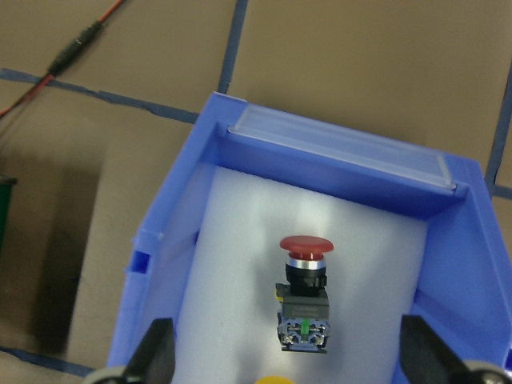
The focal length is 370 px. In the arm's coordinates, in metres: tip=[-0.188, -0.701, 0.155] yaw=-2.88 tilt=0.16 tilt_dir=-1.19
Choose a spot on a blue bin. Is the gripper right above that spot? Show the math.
Blue bin: at (436, 187)
Where the gripper would land: (277, 274)
Offset right in the image ≈ 0.108 m
Offset up in the image ≈ 0.062 m
Image right, in the arm's axes = (cos(yaw), sin(yaw)) = (cos(-2.88), sin(-2.88)) = (-0.966, -0.259)
Image up, in the arm's axes = (-sin(yaw), cos(yaw)) = (0.259, -0.966)
Move = offset right × image right + offset up × image up = 0.108 × (-0.966, -0.259) + 0.062 × (0.259, -0.966) = (-0.088, -0.088) m
Target = tip + move = (-0.188, -0.701) + (-0.088, -0.088) = (-0.276, -0.789) m
Length of the move = √((-0.088)² + (-0.088)²) = 0.124 m
Lined up (within 0.02 m)? 0.124 ≥ 0.02, so no
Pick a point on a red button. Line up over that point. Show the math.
Red button: at (302, 247)
Where the gripper would land: (277, 274)
Offset right in the image ≈ 0.017 m
Offset up in the image ≈ 0.024 m
Image right, in the arm's axes = (cos(yaw), sin(yaw)) = (cos(-2.88), sin(-2.88)) = (-0.966, -0.259)
Image up, in the arm's axes = (-sin(yaw), cos(yaw)) = (0.259, -0.966)
Move = offset right × image right + offset up × image up = 0.017 × (-0.966, -0.259) + 0.024 × (0.259, -0.966) = (-0.010, -0.028) m
Target = tip + move = (-0.188, -0.701) + (-0.010, -0.028) = (-0.198, -0.729) m
Length of the move = √((-0.010)² + (-0.028)²) = 0.030 m
Lined up before moving (within 0.02 m)? 0.030 ≥ 0.02, so no
